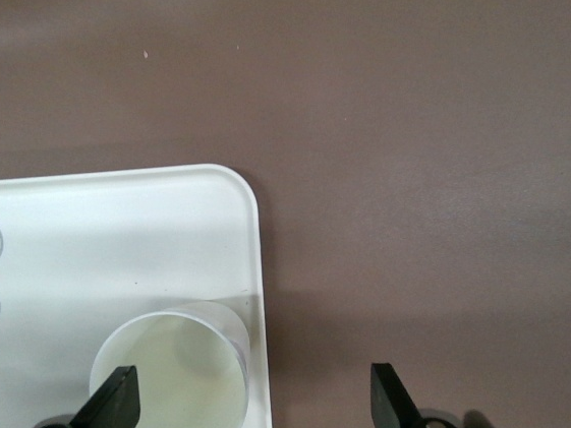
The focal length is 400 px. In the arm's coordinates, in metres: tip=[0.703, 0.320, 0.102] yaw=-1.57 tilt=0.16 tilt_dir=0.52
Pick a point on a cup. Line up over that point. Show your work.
Cup: pixel (188, 352)
Going straight down, the gripper lands at: (275, 318)
Gap right in the picture ≈ -0.058 m
Gap up in the picture ≈ -0.022 m
Picture right, in the arm's axes = (cos(yaw), sin(yaw)) = (cos(-1.57), sin(-1.57)) = (0.001, -1.000)
Picture up, in the arm's axes = (-sin(yaw), cos(yaw)) = (1.000, 0.001)
Move = gap right × picture right + gap up × picture up = -0.058 × (0.001, -1.000) + (-0.022) × (1.000, 0.001) = (-0.022, 0.058) m
Goal = tip + move = (0.703, 0.320) + (-0.022, 0.058) = (0.681, 0.378) m
Length of the move = √((-0.022)² + 0.058²) = 0.062 m
Lined up already (within 0.02 m)? 0.062 ≥ 0.02, so no
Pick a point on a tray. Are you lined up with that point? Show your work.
Tray: pixel (66, 256)
Going straight down, the gripper lands at: (275, 318)
Gap right in the picture ≈ -0.144 m
Gap up in the picture ≈ 0.044 m
Picture right, in the arm's axes = (cos(yaw), sin(yaw)) = (cos(-1.57), sin(-1.57)) = (0.001, -1.000)
Picture up, in the arm's axes = (-sin(yaw), cos(yaw)) = (1.000, 0.001)
Move = gap right × picture right + gap up × picture up = -0.144 × (0.001, -1.000) + 0.044 × (1.000, 0.001) = (0.044, 0.144) m
Goal = tip + move = (0.703, 0.320) + (0.044, 0.144) = (0.747, 0.464) m
Length of the move = √(0.044² + 0.144²) = 0.151 m
Lined up (within 0.02 m)? 0.151 ≥ 0.02, so no
